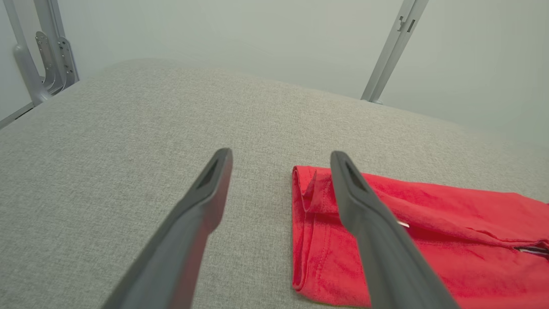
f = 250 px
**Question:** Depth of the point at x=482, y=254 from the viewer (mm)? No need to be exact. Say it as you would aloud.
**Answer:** Two hundred twenty-seven millimetres

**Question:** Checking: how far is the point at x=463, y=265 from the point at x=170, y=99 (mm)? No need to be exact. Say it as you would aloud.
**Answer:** Three hundred eighty-one millimetres

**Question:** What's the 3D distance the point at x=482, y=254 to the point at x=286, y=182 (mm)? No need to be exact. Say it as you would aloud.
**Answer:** One hundred ninety-five millimetres

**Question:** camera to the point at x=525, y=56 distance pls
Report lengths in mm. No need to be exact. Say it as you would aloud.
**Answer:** Six hundred ninety-two millimetres

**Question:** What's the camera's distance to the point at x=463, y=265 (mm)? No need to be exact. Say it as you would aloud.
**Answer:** Two hundred seventeen millimetres

